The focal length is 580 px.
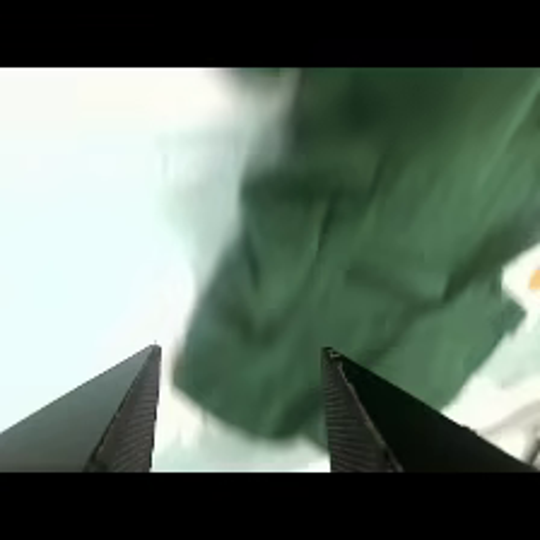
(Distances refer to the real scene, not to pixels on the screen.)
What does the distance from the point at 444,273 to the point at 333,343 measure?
0.096 meters

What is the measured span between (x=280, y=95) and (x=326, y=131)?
0.034 metres

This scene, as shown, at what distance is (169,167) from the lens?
243 millimetres

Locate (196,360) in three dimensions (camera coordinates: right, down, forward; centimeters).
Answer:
(-2.9, 4.2, 30.2)

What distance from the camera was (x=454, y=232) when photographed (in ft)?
1.230

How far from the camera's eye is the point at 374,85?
28.1cm

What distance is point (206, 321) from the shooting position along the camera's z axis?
0.293 metres

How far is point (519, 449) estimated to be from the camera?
0.626 meters

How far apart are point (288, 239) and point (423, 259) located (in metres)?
0.116

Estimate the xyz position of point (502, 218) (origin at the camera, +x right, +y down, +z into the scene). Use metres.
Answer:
(0.172, -0.042, 0.397)

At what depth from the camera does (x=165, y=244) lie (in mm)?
259

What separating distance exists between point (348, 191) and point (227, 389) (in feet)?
0.419

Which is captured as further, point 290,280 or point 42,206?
point 290,280

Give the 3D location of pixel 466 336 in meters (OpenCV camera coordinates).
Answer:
(0.166, 0.044, 0.446)

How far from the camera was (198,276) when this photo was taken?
0.277m

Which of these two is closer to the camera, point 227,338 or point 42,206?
point 42,206

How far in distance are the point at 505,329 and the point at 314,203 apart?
0.263 meters

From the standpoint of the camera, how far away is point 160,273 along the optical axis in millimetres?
265

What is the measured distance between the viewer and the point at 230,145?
0.254 m

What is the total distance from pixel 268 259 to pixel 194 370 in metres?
0.070
